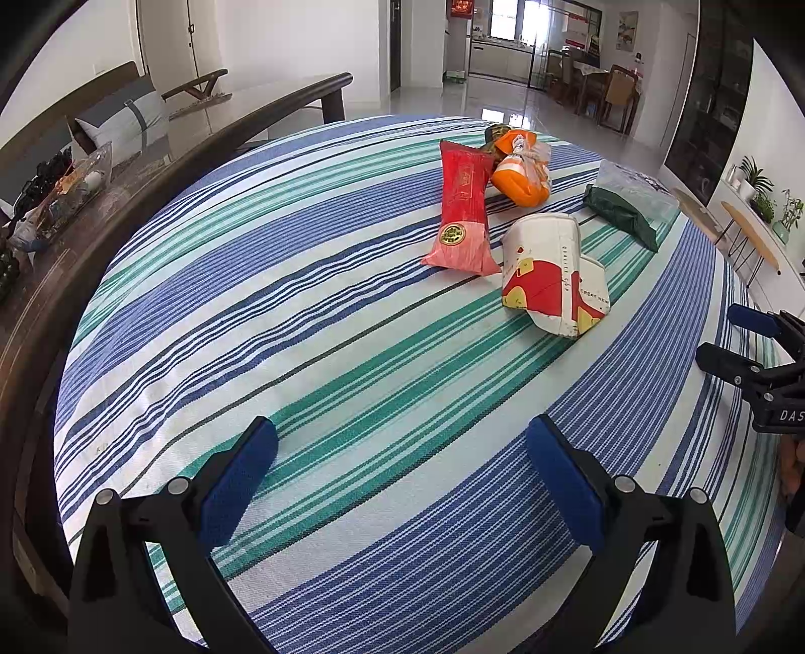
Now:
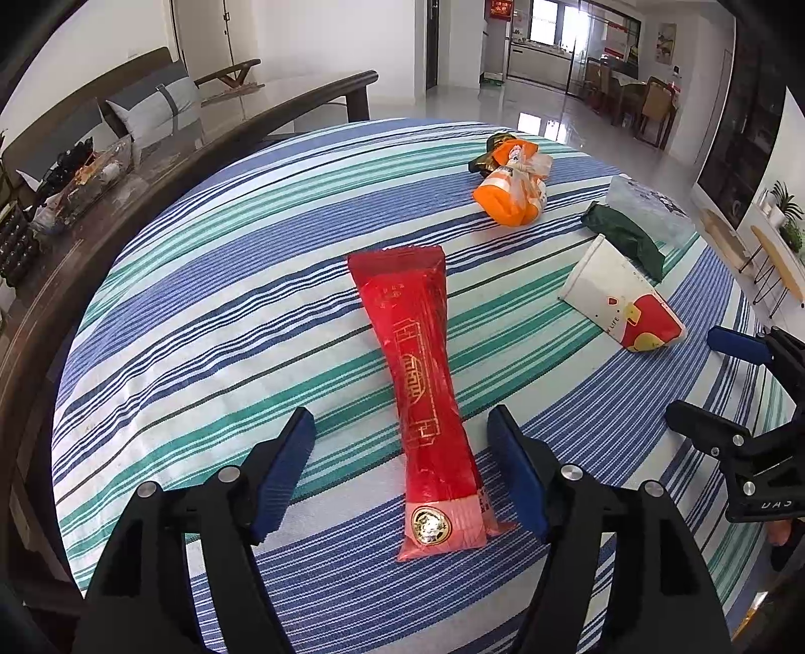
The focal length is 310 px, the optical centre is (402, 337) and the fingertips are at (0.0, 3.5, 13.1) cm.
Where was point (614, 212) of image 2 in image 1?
[609, 192]
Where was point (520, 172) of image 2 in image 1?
[527, 158]
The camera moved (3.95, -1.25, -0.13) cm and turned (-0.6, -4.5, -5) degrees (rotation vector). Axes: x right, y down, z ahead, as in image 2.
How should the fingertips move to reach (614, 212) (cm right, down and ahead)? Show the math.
In image 1: (609, 192)
Lens distortion: too large to triangulate
Depth ≈ 19.5 cm
Right of the camera ≈ 17.5 cm
Down from the camera ≈ -10.3 cm
From the fingertips = (right, down, depth) - fingertips = (17.5, -10.3, 19.5) - (0.0, 3.5, 13.1) = (17.5, -13.8, 6.4) cm
If I closed now, would that point be between the fingertips? no
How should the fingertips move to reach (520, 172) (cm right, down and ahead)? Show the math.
In image 1: (527, 158)
Lens distortion: too large to triangulate
Depth ≈ 18.6 cm
Right of the camera ≈ 8.4 cm
Down from the camera ≈ -11.7 cm
From the fingertips = (right, down, depth) - fingertips = (8.4, -11.7, 18.6) - (0.0, 3.5, 13.1) = (8.4, -15.2, 5.5) cm
If I closed now, would that point be between the fingertips? no
